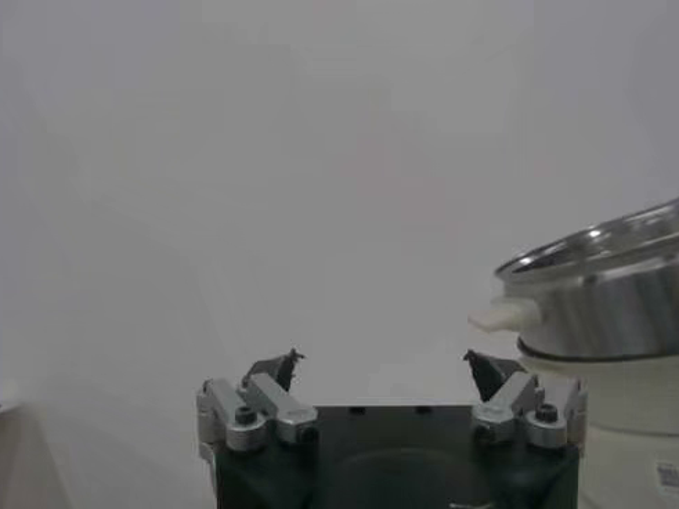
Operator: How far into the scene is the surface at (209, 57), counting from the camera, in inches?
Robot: 26.3 inches, roughly.
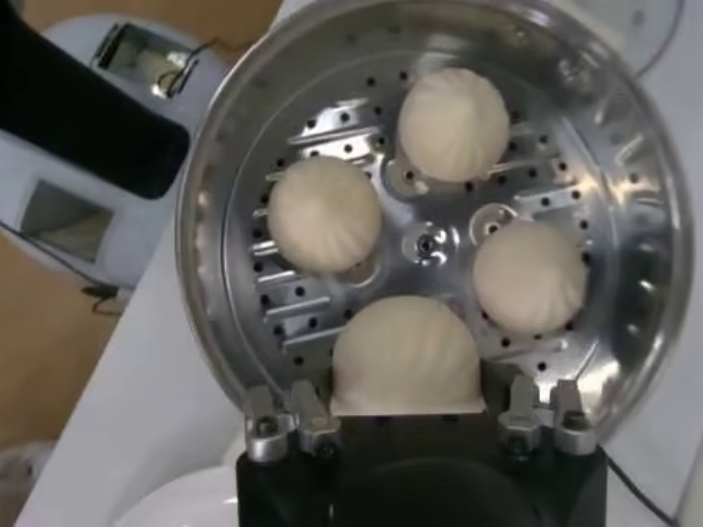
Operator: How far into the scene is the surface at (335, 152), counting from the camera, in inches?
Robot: 13.5 inches, roughly.
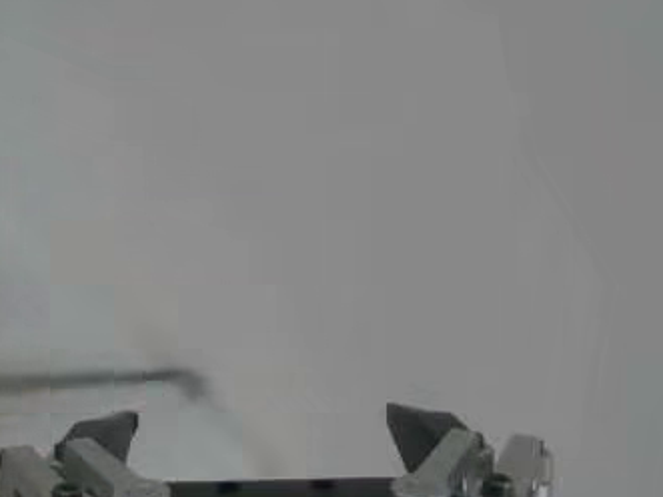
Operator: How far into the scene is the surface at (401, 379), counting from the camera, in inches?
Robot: 16.4 inches, roughly.
